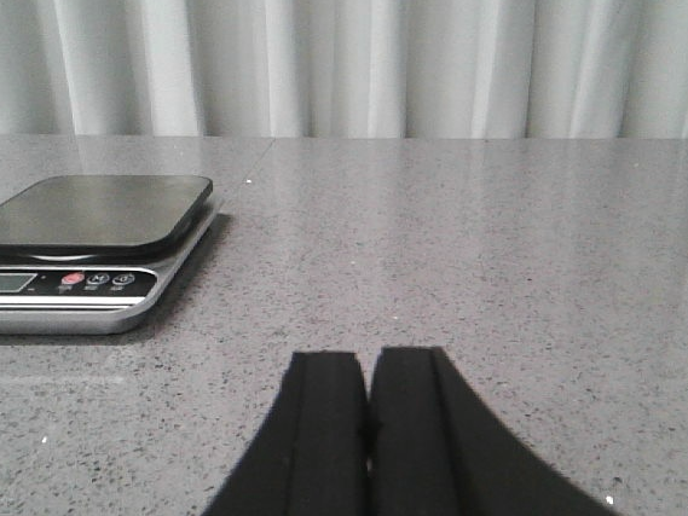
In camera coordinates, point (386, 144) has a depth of 72.4 centimetres.
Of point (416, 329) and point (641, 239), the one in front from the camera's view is point (416, 329).
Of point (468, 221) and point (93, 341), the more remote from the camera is point (468, 221).
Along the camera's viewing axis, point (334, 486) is 7.3 centimetres out.
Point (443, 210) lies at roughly 50.8 centimetres from the camera.
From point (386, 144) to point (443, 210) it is 24.0 centimetres.
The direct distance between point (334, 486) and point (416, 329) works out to 26.7 centimetres.
